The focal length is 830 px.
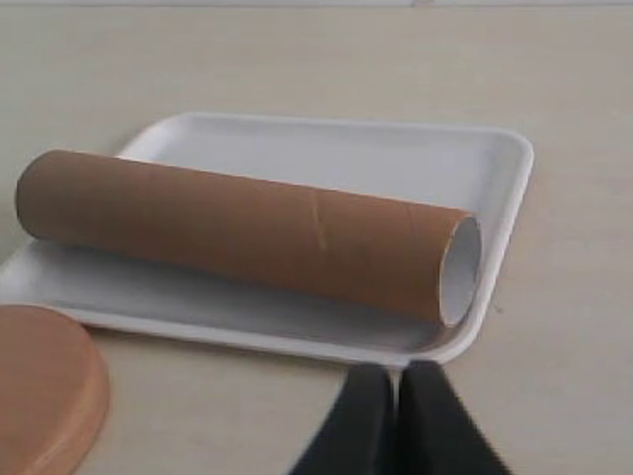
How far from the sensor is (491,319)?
38.8cm

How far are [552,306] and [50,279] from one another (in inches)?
10.68

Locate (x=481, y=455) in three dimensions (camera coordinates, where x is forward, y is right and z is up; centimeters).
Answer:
(9.0, 1.8, -2.3)

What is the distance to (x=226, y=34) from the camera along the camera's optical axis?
73.1cm

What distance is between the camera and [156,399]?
1.285ft

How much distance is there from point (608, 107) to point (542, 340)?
214 mm

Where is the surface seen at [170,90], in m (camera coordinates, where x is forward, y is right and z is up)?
(0.657, -0.112, 0.114)

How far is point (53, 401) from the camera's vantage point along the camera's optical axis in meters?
0.38

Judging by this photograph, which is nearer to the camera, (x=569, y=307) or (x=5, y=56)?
(x=569, y=307)

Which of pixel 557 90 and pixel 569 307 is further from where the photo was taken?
pixel 557 90

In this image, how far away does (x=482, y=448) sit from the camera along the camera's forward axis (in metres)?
0.09

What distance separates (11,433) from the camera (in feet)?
1.20

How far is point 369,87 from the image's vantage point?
603mm

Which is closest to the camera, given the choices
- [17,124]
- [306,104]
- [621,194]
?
[621,194]

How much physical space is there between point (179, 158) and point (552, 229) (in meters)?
0.25

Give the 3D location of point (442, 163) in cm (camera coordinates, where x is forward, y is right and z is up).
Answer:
(49.6, 7.5, 4.4)

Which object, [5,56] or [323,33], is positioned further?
[5,56]

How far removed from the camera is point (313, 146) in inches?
21.22

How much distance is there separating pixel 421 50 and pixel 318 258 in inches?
12.34

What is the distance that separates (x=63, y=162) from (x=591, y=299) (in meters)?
0.29

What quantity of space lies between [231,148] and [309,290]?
195mm

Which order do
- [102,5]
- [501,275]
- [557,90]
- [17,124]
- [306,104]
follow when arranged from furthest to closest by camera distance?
[102,5], [17,124], [306,104], [557,90], [501,275]

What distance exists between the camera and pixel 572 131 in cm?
50.4
